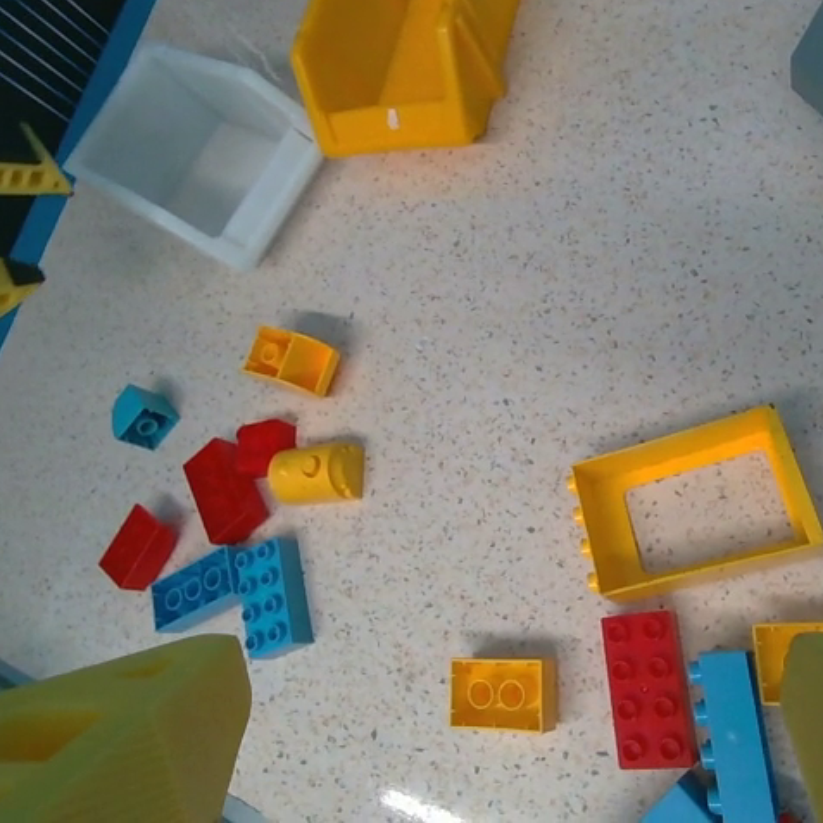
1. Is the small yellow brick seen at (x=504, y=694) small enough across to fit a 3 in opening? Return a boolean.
True
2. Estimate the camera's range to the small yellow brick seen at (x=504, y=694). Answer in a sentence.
The image puts the small yellow brick seen at (x=504, y=694) at a depth of 12.4 in.
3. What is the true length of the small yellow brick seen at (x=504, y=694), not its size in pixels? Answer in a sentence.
The length of the small yellow brick seen at (x=504, y=694) is about 2.0 in.
